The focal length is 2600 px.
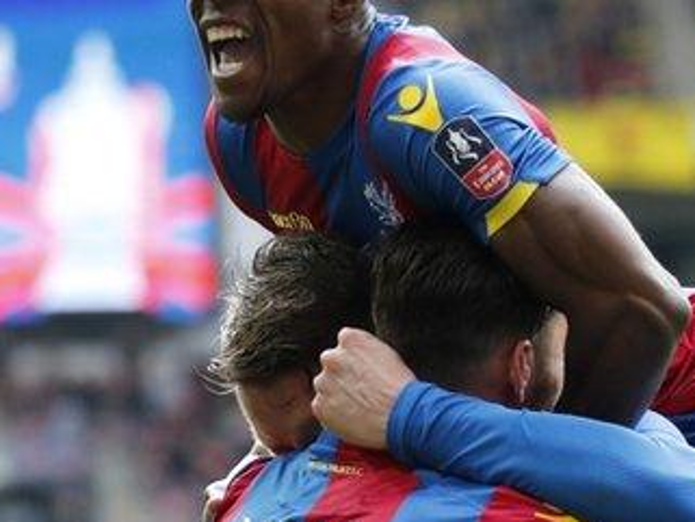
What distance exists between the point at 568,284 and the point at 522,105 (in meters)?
0.43

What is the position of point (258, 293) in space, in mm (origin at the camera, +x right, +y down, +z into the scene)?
(-136, 50, 3979)

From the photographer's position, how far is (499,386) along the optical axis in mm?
3758

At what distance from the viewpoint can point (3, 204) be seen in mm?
24048

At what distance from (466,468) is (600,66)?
2334cm

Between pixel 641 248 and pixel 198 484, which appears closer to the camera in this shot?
pixel 641 248

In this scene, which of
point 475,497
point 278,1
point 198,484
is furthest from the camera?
point 198,484

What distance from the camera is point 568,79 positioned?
26.3m

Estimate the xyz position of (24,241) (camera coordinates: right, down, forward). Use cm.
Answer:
(-297, -18, 2397)

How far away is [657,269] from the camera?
406 centimetres

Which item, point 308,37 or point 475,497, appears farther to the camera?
point 308,37

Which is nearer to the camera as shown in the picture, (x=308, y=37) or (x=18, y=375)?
(x=308, y=37)

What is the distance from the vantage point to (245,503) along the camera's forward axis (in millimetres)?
3878

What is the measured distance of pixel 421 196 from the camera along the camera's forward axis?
419cm

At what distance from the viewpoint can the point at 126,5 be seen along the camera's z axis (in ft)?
79.8

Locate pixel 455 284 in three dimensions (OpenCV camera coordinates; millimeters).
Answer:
(155, 34, 3725)

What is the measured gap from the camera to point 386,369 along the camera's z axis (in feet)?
12.3

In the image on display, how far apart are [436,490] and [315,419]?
40 cm

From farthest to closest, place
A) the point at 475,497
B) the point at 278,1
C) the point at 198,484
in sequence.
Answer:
the point at 198,484 > the point at 278,1 > the point at 475,497

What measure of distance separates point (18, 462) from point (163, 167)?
342 centimetres

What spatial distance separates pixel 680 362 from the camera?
4.50 metres

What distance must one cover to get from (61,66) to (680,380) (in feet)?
66.1

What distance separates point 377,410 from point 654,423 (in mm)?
515
